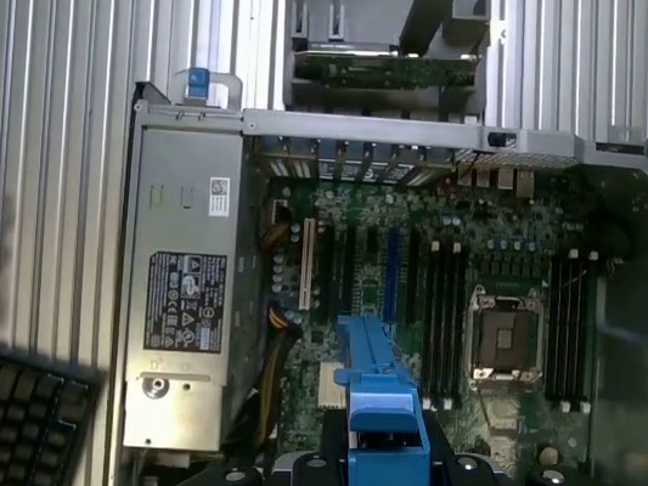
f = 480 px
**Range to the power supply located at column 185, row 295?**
31.6 centimeters.

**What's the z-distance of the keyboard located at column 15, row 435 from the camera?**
44.5 centimeters.

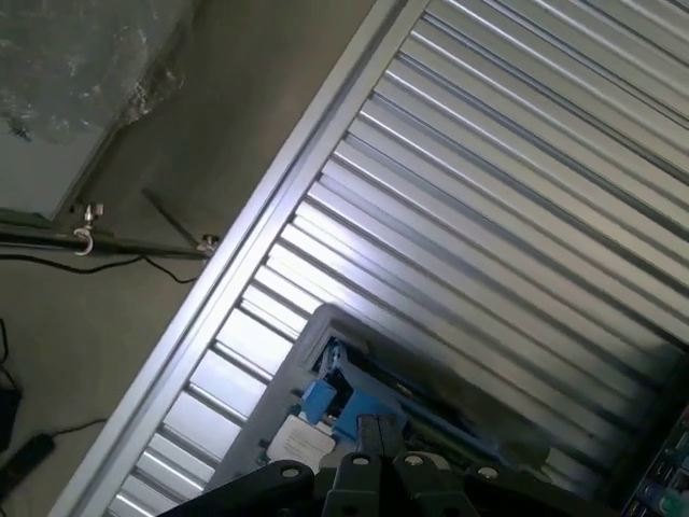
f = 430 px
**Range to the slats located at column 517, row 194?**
34.1 centimeters.

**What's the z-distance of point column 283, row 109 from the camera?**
119.1 centimeters.

